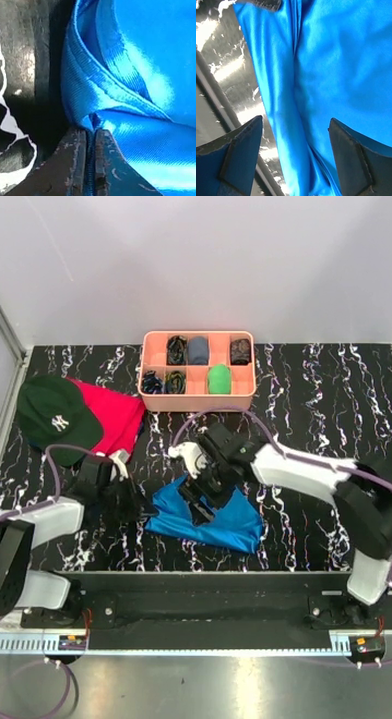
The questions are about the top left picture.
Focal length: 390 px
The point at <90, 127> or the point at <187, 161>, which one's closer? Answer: point at <90, 127>
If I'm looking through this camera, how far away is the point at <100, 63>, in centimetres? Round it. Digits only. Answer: 14
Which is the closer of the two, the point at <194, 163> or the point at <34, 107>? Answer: point at <34, 107>
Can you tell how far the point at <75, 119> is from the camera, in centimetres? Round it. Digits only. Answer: 14
